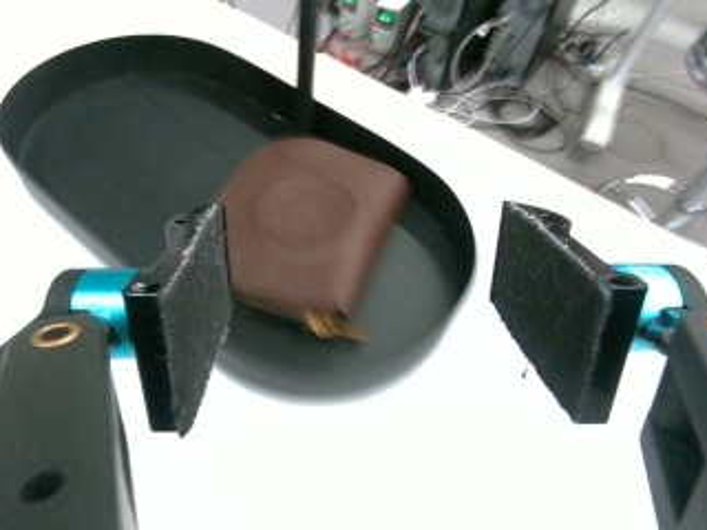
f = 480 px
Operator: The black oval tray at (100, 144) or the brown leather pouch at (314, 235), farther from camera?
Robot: black oval tray
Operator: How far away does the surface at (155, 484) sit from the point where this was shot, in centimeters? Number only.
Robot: 18.3
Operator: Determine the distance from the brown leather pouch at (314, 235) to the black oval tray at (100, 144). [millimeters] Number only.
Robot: 165
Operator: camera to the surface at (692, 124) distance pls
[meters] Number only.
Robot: 1.531
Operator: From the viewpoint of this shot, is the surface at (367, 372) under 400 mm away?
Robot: yep
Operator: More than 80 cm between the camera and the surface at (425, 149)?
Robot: nope
